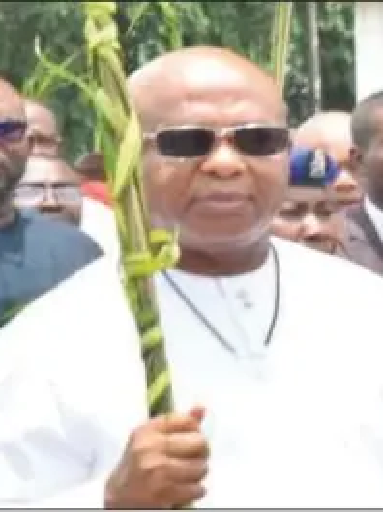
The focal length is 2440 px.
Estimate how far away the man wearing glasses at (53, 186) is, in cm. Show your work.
Edge pixels: (17, 184), (82, 206)
Physical span ≈ 19.8 cm
Span in the image = √((82 − 17)² + (206 − 184)²) = 69 px
Depth = focal length × physical span / span in the image = 2440 × 19.8 / 69 = 700.2 cm
